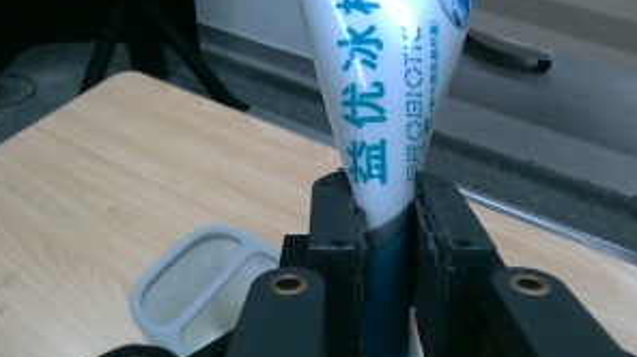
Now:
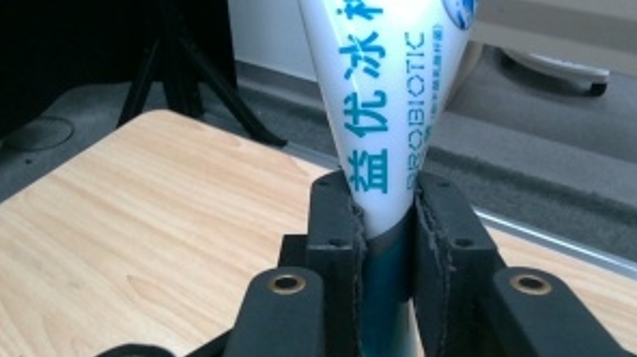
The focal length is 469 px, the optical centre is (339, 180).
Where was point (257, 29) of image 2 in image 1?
out of view
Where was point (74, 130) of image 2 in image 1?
[36, 88]
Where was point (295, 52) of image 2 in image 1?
[258, 18]
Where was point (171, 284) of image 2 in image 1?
[145, 214]
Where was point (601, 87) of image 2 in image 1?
[546, 64]
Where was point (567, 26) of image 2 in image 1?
[510, 7]
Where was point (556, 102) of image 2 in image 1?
[504, 76]
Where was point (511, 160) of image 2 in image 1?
[458, 129]
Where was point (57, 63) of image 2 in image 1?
[18, 20]
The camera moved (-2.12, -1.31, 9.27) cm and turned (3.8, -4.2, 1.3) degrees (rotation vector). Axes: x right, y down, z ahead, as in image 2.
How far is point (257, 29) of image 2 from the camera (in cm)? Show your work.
Same point in image 1: out of view, so can't triangulate
Estimated depth ~ 160.7 cm
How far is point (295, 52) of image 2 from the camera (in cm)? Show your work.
Same point in image 1: (258, 18)
Lens distortion: small
With the camera's turn undone = (258, 18) rotated by (-3.8, 4.2, -1.3) degrees = (291, 55)
Disparity in x = 291 - 295 = -4 px, too small to triangulate
Estimated depth ~ 158.9 cm
